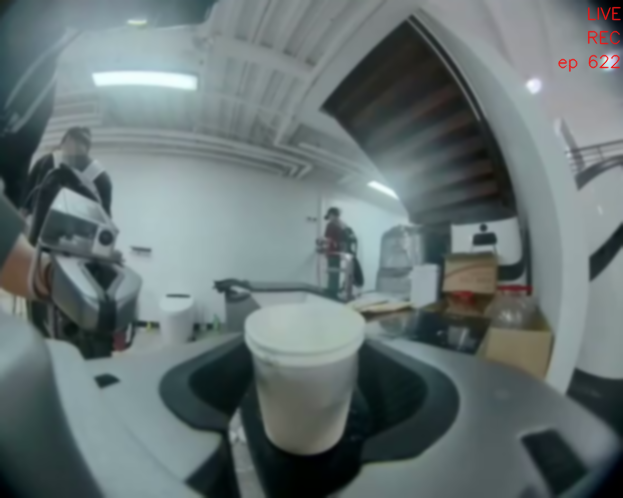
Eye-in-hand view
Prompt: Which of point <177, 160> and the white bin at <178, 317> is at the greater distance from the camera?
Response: Point <177, 160> sits farther back.

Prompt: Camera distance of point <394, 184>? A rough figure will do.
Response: Roughly 2.1 m.

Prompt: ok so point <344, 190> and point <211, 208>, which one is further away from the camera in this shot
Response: It's point <344, 190>.

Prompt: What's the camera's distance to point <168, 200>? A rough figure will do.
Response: It's about 1.9 m away.

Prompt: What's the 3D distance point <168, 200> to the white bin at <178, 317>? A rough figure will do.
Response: About 1.6 m, straight-line.

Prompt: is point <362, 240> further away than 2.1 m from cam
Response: Yes

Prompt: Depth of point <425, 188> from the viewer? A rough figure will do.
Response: 1.9 m or so.

